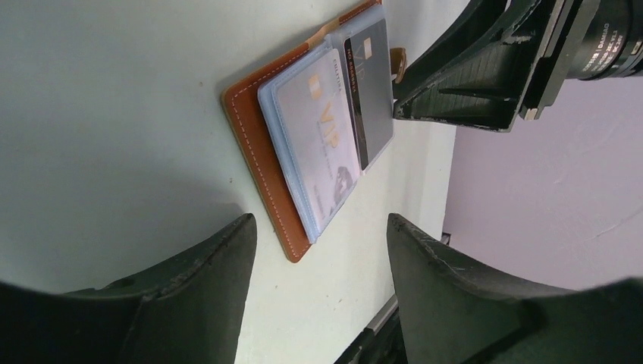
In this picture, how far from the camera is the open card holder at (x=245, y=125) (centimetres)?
13.8 cm
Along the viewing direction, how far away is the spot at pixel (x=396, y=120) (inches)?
12.0 in
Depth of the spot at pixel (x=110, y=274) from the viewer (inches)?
4.1 in
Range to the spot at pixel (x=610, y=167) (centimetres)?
51.1 cm
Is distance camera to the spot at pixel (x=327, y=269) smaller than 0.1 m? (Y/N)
N
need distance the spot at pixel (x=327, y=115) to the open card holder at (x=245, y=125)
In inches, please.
2.1 in
